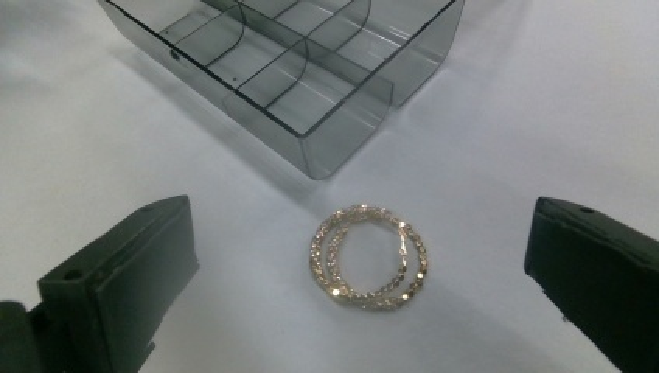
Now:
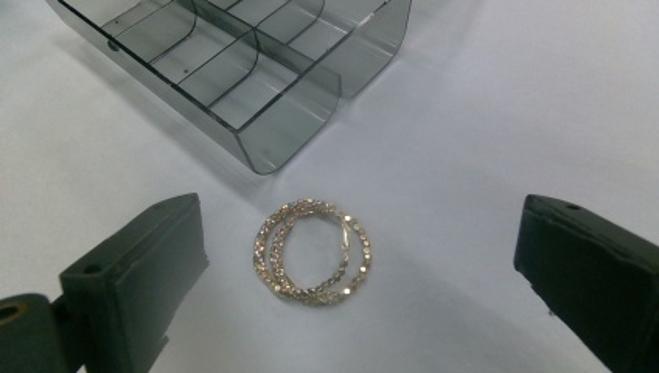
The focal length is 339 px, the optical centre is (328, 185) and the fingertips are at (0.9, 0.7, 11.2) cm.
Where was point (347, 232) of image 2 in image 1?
[404, 238]
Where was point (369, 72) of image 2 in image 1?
[417, 80]
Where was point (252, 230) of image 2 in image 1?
[307, 234]
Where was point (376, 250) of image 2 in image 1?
[432, 257]
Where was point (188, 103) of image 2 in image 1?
[252, 109]
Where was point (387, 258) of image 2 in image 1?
[444, 265]
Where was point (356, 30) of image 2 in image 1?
[411, 43]
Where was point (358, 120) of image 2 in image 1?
[406, 127]
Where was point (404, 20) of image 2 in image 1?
[453, 32]
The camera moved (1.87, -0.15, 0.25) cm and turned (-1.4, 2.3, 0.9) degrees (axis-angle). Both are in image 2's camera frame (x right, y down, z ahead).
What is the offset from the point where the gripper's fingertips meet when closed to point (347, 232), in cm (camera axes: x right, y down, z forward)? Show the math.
Same point in image 1: (404, 238)
Lens distortion: small
Without the rotation = (404, 238) rotated by (1.4, -2.3, -0.9) degrees = (390, 228)
Disparity in x = 390 - 347 = 43 px
Pixels from centre = 390 - 328 = 62 px
Depth = (focal length * move right - pixels from centre * move ahead) / disparity = (339 * 1.87 - 62 * 0.25) / 43 = (633.93 - 15.5) / 43 = 618.43 / 43 = 14.4 cm
Right of the camera = (x - centre x) * depth / focal length = (347 - 328) * 14.4 / 339 = 0.8 cm
Down from the camera = (y - centre y) * depth / focal length = (232 - 185) * 14.4 / 339 = 2.0 cm
Offset = (right, down, depth) - fingertips = (0.8, 2.0, 14.4) - (0.9, 0.7, 11.2) = (-0.1, 1.3, 3.2) cm
Between the fingers? no
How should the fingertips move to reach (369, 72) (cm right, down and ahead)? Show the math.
Same point in image 1: (417, 80)
Lens distortion: small
Without the rotation = (417, 80) rotated by (1.4, -2.3, -0.9) degrees = (402, 71)
Disparity in x = 402 - 369 = 33 px
Pixels from centre = 402 - 328 = 74 px
Depth = (focal length * move right - pixels from centre * move ahead) / disparity = (339 * 1.87 - 74 * 0.25) / 33 = (633.93 - 18.5) / 33 = 615.43 / 33 = 18.6 cm
Right of the camera = (x - centre x) * depth / focal length = (369 - 328) * 18.6 / 339 = 2.2 cm
Down from the camera = (y - centre y) * depth / focal length = (72 - 185) * 18.6 / 339 = -6.2 cm
Offset = (right, down, depth) - fingertips = (2.2, -6.2, 18.6) - (0.9, 0.7, 11.2) = (1.3, -6.9, 7.4) cm
Between the fingers? no
